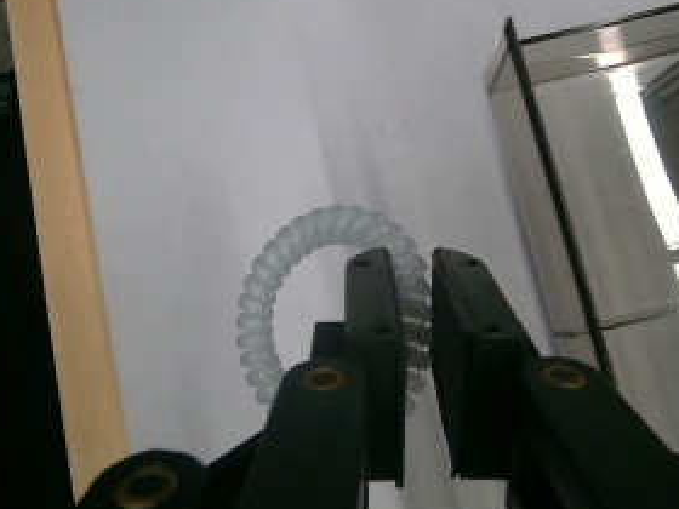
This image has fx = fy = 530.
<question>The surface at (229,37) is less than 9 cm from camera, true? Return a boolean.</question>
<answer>false</answer>
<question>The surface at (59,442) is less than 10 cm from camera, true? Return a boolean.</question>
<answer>false</answer>
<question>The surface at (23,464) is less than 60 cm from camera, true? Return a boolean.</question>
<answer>true</answer>
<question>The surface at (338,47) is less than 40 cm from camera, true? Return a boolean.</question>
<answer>true</answer>
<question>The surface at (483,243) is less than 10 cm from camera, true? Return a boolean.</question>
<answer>false</answer>
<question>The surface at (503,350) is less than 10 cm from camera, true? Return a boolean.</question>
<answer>true</answer>
